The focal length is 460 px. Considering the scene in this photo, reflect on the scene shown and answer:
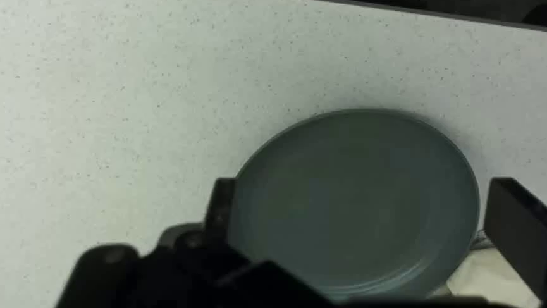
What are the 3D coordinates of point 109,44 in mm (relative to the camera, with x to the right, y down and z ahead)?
(-145, -97, 404)

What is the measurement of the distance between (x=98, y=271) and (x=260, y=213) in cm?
37.9

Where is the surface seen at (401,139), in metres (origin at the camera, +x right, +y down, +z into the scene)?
(0.122, -0.014, 0.443)

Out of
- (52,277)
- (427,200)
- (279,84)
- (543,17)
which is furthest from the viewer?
(543,17)

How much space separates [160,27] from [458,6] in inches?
42.52

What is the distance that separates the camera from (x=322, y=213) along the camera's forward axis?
1.590 feet

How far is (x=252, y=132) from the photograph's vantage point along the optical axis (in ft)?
1.473

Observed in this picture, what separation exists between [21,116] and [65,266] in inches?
7.12

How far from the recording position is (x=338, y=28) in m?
0.404

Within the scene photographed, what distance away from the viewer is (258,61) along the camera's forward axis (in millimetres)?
416

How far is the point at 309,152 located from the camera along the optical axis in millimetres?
451

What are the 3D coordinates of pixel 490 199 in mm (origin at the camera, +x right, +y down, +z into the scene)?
(74, 15, 159)

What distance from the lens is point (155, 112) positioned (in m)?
0.435

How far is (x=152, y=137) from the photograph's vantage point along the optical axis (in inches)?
17.61

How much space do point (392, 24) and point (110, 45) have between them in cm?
24.8

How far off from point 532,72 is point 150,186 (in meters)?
0.382

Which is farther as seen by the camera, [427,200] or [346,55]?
[427,200]

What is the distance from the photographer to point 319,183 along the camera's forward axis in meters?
0.469

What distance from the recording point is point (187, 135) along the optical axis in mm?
448

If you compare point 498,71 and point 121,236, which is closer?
point 498,71

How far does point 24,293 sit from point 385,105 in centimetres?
44.8

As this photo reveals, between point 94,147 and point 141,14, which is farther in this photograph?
point 94,147

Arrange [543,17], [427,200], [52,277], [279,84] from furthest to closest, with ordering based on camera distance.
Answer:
[543,17]
[52,277]
[427,200]
[279,84]
